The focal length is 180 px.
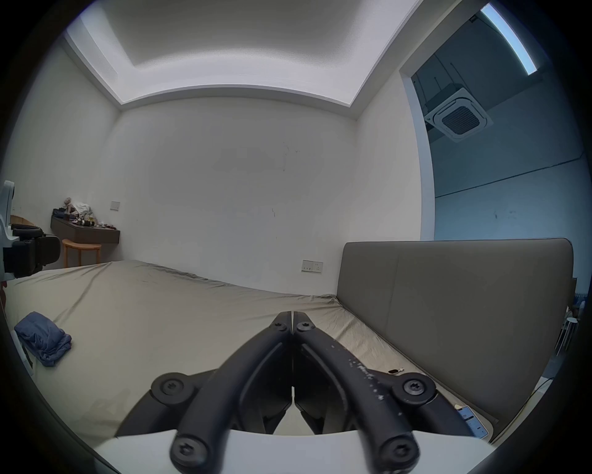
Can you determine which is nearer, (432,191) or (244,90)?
(432,191)

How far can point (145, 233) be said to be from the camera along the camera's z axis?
49.93 inches

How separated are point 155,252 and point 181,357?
131.8 centimetres

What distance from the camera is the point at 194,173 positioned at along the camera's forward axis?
1.36 metres

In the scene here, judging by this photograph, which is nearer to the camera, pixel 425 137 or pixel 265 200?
pixel 425 137

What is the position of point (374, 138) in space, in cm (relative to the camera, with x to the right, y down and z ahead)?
(65.3, -83.0, 122.3)

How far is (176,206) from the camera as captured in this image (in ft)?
4.35

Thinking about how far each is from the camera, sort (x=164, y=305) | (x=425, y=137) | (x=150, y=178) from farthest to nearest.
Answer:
1. (x=150, y=178)
2. (x=425, y=137)
3. (x=164, y=305)

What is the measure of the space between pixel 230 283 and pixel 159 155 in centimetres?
148.2

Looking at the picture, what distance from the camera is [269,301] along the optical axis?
116.5 centimetres

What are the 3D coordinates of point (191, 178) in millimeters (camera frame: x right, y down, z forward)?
(-957, -534, 1352)

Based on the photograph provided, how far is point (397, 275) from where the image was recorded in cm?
72.2

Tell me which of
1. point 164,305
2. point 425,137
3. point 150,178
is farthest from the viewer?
point 150,178

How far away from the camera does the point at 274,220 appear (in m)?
1.45

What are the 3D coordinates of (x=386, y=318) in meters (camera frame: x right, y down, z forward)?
(0.446, 0.400, 0.728)

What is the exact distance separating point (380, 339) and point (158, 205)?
1.98m

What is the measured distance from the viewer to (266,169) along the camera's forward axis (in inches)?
57.14

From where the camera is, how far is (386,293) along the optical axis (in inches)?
30.66

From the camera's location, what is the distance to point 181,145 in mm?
1339

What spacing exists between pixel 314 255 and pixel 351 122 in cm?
149.3

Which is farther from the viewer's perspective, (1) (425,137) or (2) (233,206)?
(2) (233,206)

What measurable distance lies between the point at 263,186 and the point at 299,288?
92.2cm

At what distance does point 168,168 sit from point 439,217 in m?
6.68
